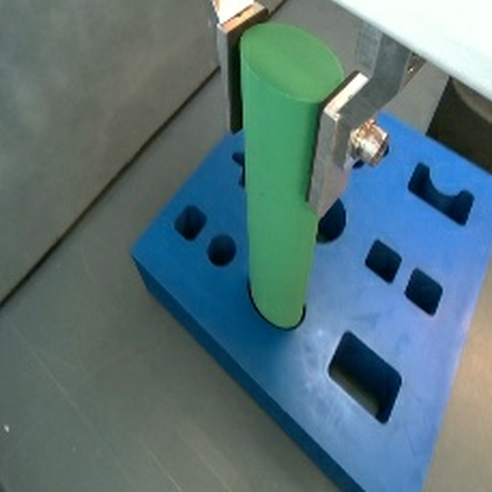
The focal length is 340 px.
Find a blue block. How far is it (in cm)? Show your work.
Position in the image: (362, 385)
Edge pixels: (246, 390), (471, 165)
Span in the image = √((471 - 246)² + (390 - 165)²) = 318 px
Actual span ≈ 24.2 cm
Distance from the camera = focal length · actual span / span in the image = 340 · 24.2 / 318 = 25.9 cm
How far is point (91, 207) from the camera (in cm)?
33.9
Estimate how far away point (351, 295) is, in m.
0.243
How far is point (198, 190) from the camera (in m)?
0.286
